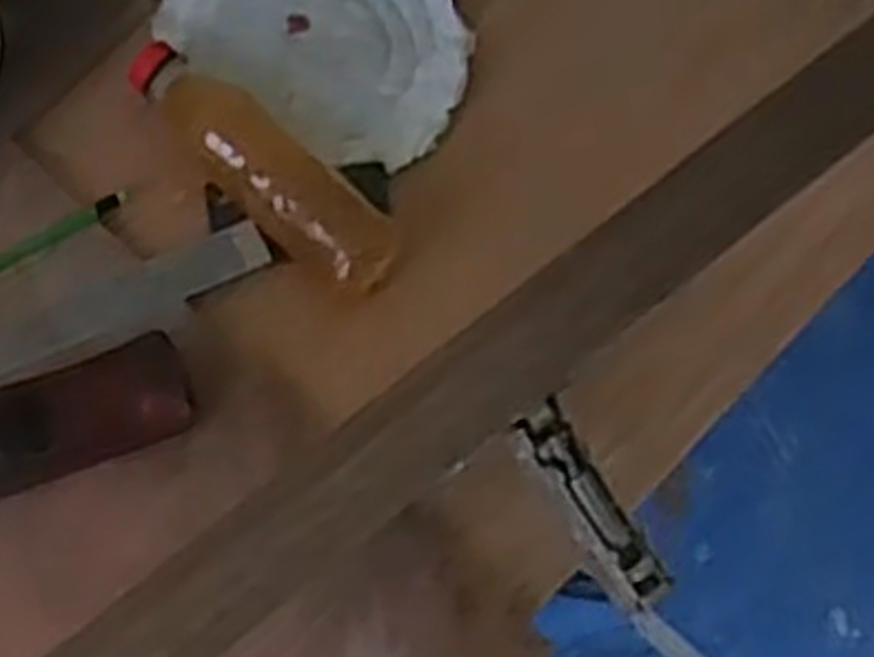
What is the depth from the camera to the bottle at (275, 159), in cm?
76.6
